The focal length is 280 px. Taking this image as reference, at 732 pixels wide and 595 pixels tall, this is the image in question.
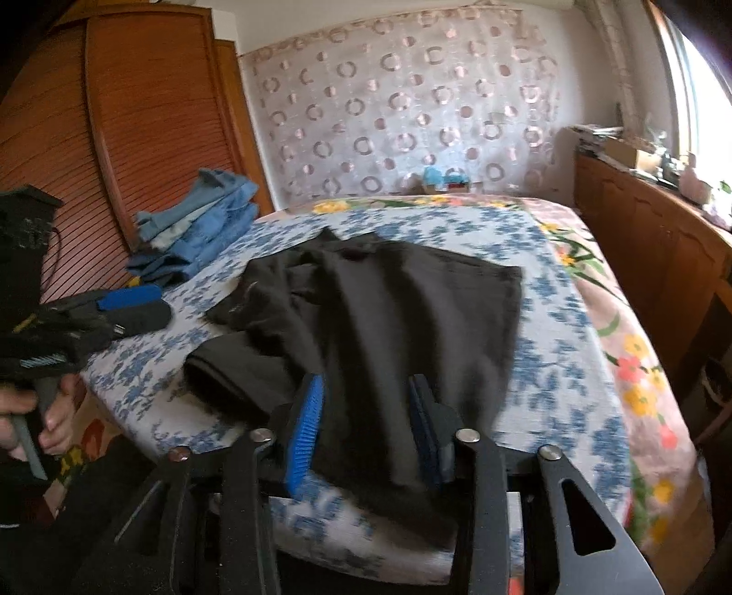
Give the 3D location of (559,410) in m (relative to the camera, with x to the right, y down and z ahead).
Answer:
(0.126, 0.060, 0.146)

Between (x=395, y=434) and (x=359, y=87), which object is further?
(x=359, y=87)

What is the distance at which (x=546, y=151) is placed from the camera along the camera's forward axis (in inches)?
60.54

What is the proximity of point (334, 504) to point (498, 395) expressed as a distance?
11.7 cm

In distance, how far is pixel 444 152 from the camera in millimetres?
1812

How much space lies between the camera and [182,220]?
38.0 centimetres

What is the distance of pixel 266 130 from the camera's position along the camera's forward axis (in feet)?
6.397

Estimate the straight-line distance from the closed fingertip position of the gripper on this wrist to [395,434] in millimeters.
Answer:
33

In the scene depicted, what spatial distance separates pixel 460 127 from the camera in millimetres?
1656

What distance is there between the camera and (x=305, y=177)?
217.9 centimetres

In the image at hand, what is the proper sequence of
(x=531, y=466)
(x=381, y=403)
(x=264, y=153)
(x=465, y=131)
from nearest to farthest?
(x=531, y=466)
(x=381, y=403)
(x=465, y=131)
(x=264, y=153)

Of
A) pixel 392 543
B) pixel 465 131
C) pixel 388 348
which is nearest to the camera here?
pixel 392 543

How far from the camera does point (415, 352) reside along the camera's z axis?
194mm

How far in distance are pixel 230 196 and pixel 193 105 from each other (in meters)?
0.970

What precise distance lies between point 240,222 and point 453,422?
0.540 meters

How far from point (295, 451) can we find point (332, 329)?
149mm

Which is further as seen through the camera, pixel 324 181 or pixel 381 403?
pixel 324 181

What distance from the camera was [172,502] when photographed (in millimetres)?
47

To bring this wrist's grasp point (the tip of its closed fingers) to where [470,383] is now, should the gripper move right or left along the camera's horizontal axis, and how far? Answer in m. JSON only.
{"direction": "right", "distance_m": 0.066}

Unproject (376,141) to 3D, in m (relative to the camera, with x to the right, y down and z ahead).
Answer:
(0.091, -1.333, 1.860)

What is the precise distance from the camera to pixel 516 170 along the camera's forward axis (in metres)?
1.710

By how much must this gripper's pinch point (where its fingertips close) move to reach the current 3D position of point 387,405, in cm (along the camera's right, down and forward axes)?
(1.2, 1.3, 2.6)

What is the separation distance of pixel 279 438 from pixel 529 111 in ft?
7.686

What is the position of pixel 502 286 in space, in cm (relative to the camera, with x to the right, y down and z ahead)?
(12.9, -2.9, 24.3)

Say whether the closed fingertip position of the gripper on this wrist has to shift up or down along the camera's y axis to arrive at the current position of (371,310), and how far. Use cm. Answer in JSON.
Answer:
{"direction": "up", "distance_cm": 4.2}

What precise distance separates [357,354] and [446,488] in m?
0.128

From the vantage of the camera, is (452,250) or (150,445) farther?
(452,250)
